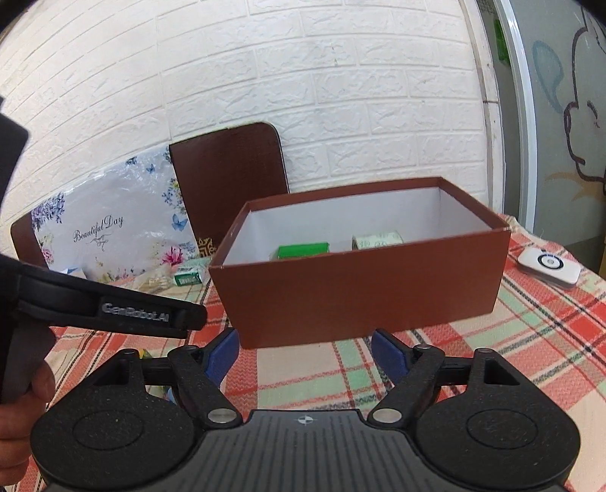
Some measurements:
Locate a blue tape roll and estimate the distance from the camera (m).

There isn't a blue tape roll in this view.

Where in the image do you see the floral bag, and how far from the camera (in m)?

(114, 231), 0.505 meters

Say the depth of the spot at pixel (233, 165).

~0.484 meters

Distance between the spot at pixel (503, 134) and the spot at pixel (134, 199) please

~0.842 meters

